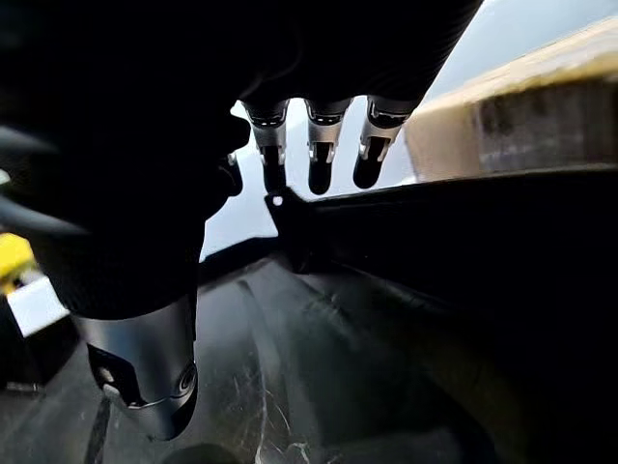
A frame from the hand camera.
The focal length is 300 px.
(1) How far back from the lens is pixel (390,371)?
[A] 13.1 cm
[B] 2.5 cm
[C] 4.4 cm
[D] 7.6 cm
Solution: A
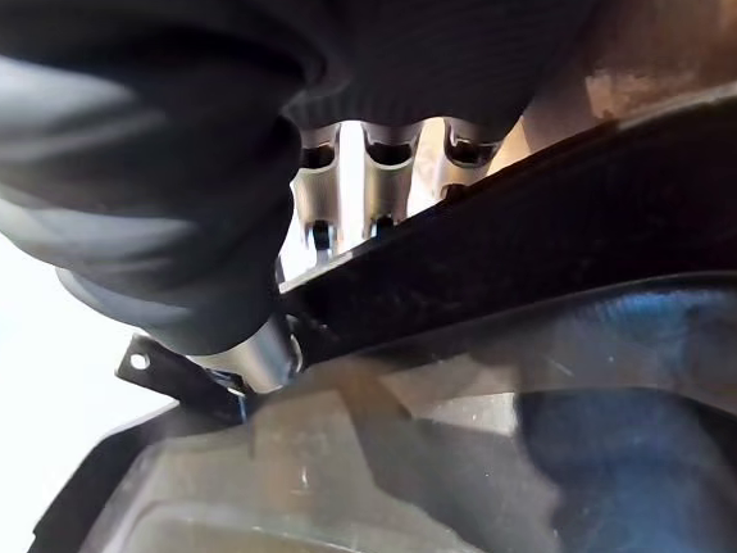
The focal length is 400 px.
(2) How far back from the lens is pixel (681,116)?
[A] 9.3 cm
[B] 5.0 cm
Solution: A
